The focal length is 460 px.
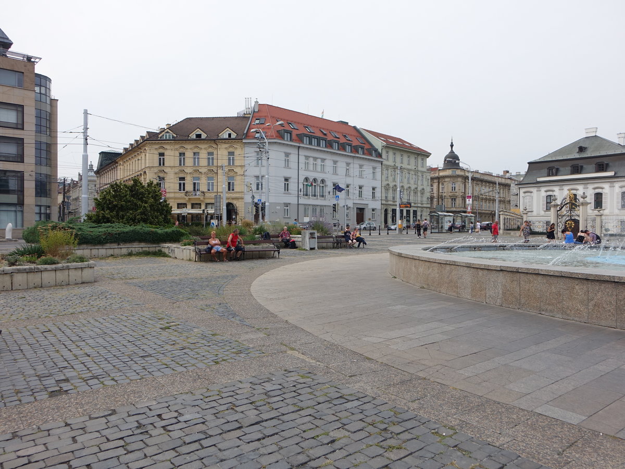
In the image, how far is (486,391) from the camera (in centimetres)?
445

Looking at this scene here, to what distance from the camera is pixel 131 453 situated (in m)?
3.29

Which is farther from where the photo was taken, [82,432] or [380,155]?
[380,155]

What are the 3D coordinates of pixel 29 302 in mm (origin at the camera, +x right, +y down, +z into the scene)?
(-5590, 1345, 9195)

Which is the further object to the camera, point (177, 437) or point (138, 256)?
point (138, 256)

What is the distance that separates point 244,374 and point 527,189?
65.9 m

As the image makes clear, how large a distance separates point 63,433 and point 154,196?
20.7 metres

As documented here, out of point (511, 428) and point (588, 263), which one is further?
point (588, 263)

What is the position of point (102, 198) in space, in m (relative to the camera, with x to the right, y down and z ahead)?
(-9.83, -1.69, 21.75)

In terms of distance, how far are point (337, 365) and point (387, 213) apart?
2845 inches

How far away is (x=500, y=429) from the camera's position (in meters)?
3.69

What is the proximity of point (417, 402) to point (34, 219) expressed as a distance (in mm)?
51644

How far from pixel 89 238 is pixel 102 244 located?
57cm

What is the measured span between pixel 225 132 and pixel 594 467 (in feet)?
193

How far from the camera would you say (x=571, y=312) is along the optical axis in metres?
7.30

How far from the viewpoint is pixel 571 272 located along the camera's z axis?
719cm

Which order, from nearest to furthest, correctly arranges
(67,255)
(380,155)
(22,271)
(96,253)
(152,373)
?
1. (152,373)
2. (22,271)
3. (67,255)
4. (96,253)
5. (380,155)

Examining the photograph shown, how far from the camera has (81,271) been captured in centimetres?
1184

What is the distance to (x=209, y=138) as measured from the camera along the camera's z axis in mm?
58344

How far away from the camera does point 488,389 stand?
4.51 meters

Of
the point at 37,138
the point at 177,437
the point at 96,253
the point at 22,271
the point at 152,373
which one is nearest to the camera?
the point at 177,437

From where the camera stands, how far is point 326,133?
67.4m

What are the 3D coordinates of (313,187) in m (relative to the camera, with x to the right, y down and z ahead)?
(0.11, -6.42, 64.00)
